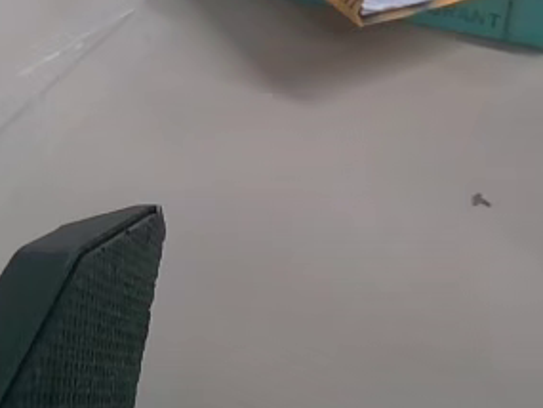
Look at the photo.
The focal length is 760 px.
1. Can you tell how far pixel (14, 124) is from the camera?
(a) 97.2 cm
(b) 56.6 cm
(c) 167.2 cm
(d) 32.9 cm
(d)
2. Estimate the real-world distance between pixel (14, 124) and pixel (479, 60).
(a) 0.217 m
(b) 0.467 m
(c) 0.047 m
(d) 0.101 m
(a)
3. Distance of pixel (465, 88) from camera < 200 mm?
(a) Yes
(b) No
(b)
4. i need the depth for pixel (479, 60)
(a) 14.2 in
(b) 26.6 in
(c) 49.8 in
(a)
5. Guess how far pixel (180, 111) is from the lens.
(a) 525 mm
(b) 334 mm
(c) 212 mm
(b)
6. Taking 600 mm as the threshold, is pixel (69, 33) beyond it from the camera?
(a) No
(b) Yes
(a)
